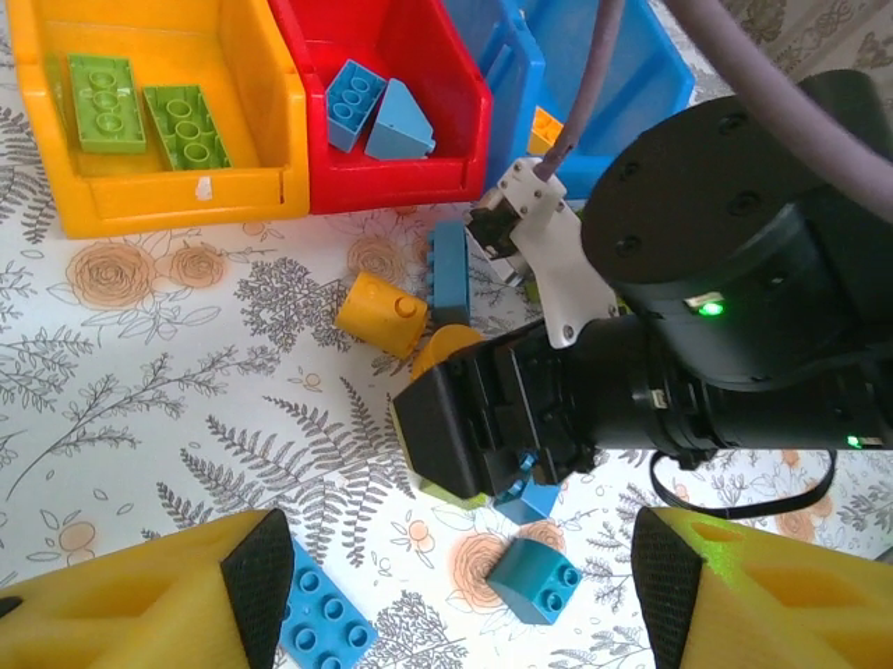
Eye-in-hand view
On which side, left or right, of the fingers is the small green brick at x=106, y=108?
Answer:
left
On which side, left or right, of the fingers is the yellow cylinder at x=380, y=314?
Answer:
left
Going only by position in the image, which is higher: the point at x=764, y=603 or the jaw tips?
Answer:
the jaw tips
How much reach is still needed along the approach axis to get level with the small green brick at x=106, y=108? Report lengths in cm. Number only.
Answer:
25.3
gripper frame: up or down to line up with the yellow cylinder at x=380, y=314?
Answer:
down
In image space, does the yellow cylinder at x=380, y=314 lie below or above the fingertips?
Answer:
above
